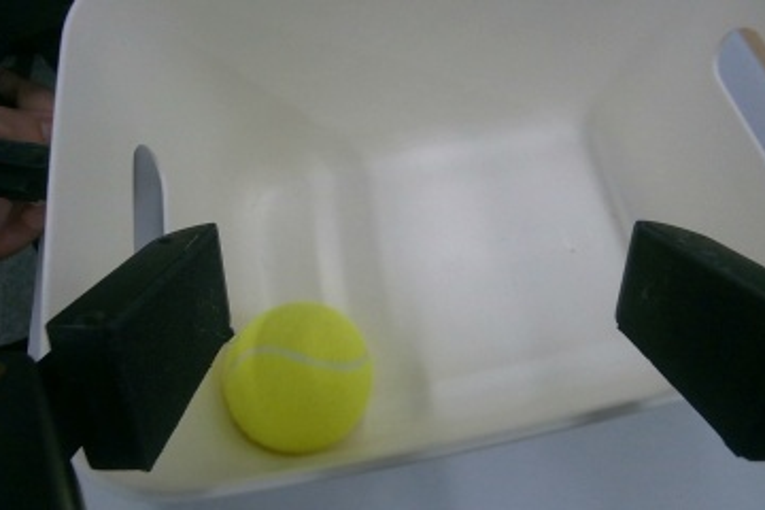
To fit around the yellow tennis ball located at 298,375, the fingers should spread 6.8 cm.
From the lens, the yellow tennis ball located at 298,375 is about 20.5 cm away.
